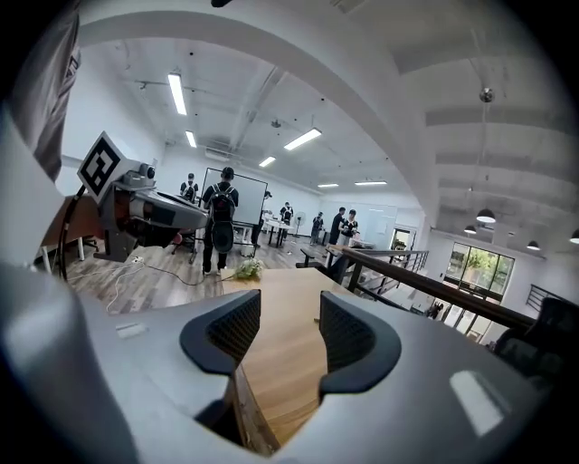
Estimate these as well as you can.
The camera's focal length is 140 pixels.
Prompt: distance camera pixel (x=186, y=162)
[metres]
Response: 4.441 m

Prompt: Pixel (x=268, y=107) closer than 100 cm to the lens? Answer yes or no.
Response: no

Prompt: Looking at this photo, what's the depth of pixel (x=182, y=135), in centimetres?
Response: 381.2 cm

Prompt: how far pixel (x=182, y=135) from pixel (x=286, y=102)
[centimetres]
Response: 423.5 cm

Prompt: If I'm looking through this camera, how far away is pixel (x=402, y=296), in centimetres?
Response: 232.1 cm

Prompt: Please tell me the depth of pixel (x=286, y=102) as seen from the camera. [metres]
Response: 2.501 m

